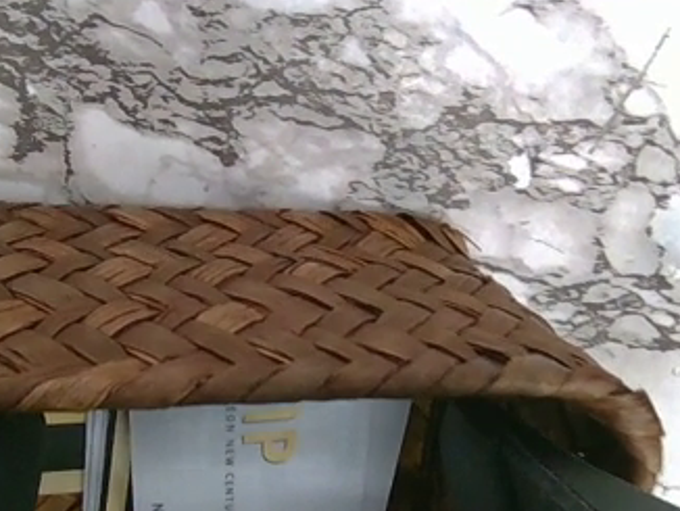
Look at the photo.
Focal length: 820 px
- Which sits further from the lens, pixel 393,370 or pixel 332,232?
- pixel 332,232
- Give me the direct distance from pixel 167,268 to pixel 605,261.
- approx. 11.8 cm
- What's the camera depth reading for pixel 167,268?
- approx. 14.2 cm
- Camera distance of pixel 192,109?
- approx. 16.9 cm
- Tell me if pixel 605,261 is farther away than pixel 186,117. Reply YES or NO.
- YES
